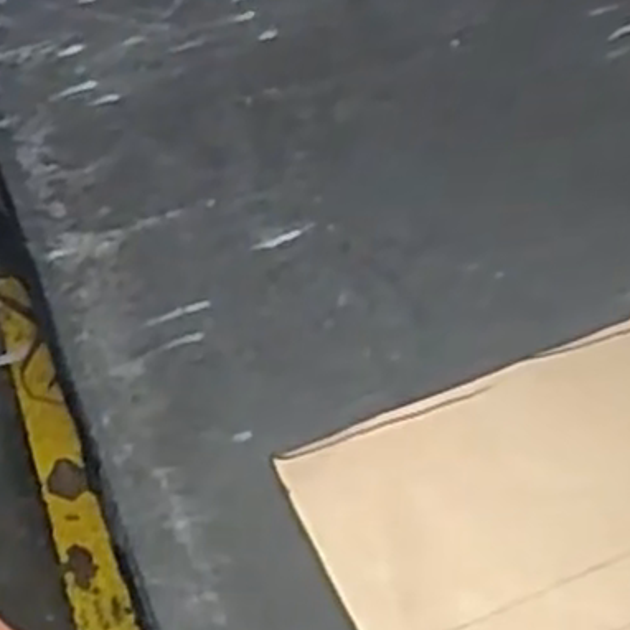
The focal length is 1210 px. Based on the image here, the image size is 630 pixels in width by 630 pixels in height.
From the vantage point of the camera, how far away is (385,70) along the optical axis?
2.231 feet

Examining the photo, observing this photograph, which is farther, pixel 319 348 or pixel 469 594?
pixel 319 348

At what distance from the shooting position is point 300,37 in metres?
0.707

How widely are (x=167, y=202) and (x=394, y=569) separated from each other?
0.237 m

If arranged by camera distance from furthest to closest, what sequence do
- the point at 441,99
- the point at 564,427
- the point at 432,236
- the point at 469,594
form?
the point at 441,99 → the point at 432,236 → the point at 564,427 → the point at 469,594

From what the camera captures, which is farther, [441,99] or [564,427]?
[441,99]

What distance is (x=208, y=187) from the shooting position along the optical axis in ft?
2.074

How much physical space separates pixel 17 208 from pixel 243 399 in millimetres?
182

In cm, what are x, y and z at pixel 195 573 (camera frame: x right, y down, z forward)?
(-4.8, 10.4, 49.3)

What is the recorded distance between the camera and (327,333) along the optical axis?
22.55 inches

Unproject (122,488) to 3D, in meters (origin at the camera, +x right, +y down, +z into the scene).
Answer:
(-0.083, 0.075, 0.520)

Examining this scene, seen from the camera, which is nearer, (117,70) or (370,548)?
(370,548)

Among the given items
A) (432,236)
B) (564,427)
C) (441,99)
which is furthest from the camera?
(441,99)

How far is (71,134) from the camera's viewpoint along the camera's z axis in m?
0.659

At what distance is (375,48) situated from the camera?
692 millimetres

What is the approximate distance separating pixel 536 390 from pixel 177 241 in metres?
0.194

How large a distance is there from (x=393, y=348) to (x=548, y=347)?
70mm

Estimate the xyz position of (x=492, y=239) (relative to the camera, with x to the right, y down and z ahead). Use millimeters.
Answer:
(87, -37, 604)

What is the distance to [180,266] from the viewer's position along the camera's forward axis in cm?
60.3

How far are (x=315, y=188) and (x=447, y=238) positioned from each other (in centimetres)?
7.3

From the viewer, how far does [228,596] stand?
0.487 meters

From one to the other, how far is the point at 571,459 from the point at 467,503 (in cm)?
5.0

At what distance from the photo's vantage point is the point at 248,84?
675 millimetres
